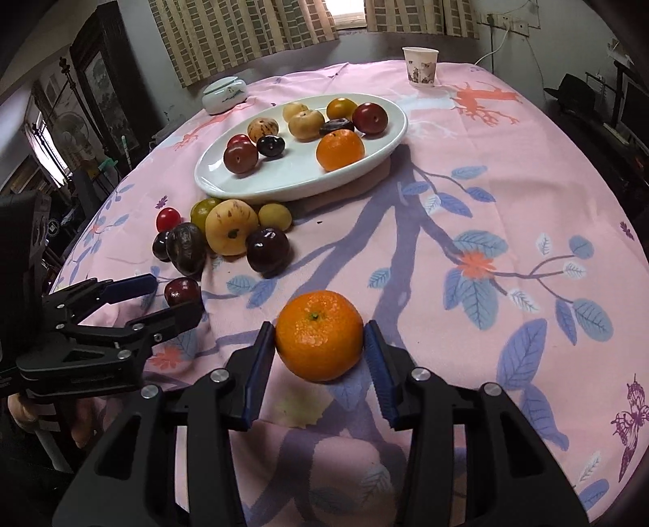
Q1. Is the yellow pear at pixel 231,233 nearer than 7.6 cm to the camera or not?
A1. no

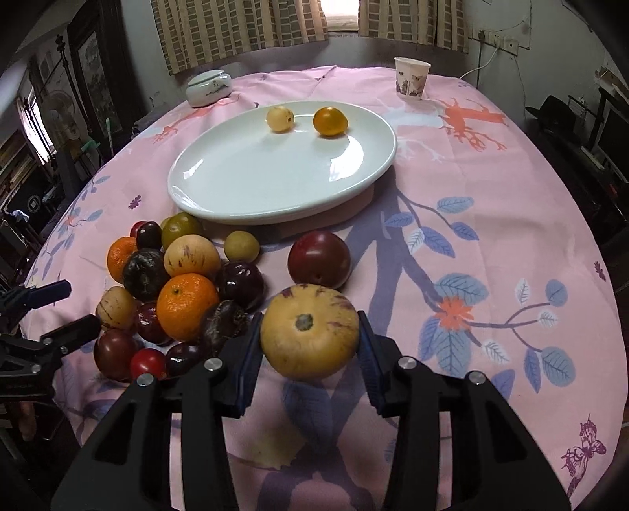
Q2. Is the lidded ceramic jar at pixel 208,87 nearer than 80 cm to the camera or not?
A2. yes

